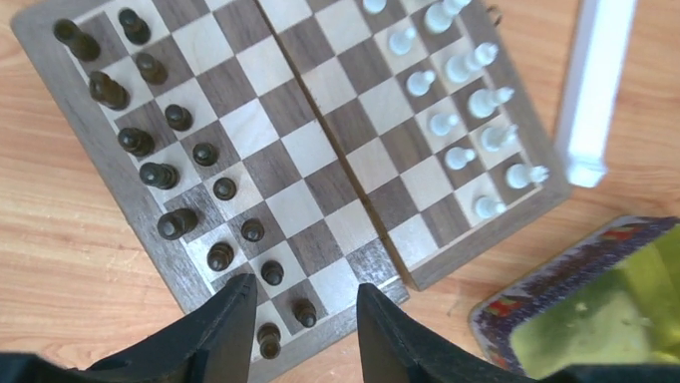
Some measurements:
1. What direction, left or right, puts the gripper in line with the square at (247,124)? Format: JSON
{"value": "left"}
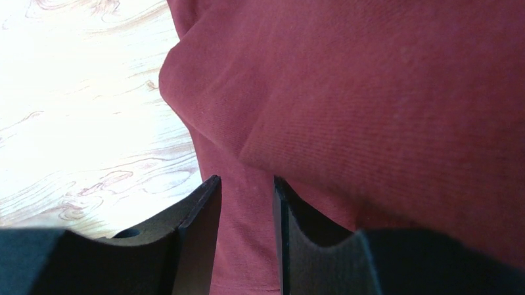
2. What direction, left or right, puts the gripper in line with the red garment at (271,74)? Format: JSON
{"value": "right"}
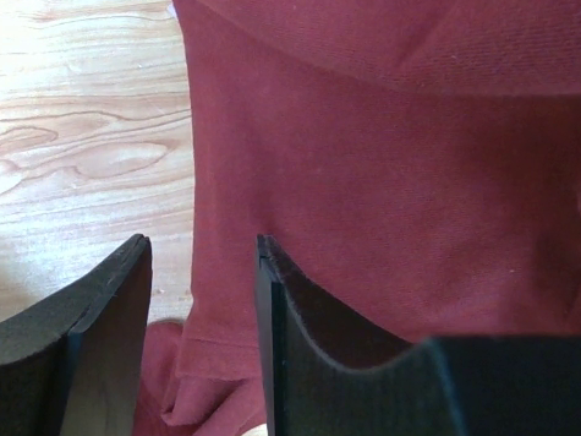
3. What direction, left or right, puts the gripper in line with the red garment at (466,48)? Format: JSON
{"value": "right"}
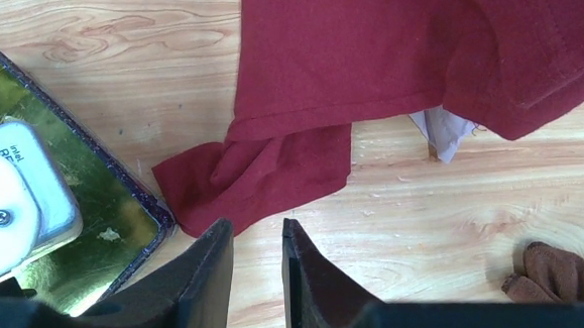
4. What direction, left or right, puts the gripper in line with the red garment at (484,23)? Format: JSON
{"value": "right"}
